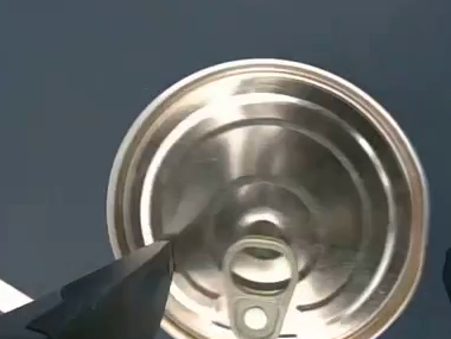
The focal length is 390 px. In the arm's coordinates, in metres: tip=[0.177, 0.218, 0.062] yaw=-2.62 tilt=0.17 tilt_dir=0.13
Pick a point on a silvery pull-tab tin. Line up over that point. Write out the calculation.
Silvery pull-tab tin: pixel (268, 208)
Where the gripper would land: (310, 258)
Gap right in the picture ≈ -0.012 m
Gap up in the picture ≈ 0.016 m
Picture right, in the arm's axes = (cos(yaw), sin(yaw)) = (cos(-2.62), sin(-2.62)) = (-0.867, -0.498)
Picture up, in the arm's axes = (-sin(yaw), cos(yaw)) = (0.498, -0.867)
Move = gap right × picture right + gap up × picture up = -0.012 × (-0.867, -0.498) + 0.016 × (0.498, -0.867) = (0.018, -0.008) m
New position = tip + move = (0.177, 0.218) + (0.018, -0.008) = (0.195, 0.210) m
Distance to move = √(0.018² + (-0.008)²) = 0.01970 m
Already lined up (within 0.02 m)? 0.01970 < 0.02, so yes
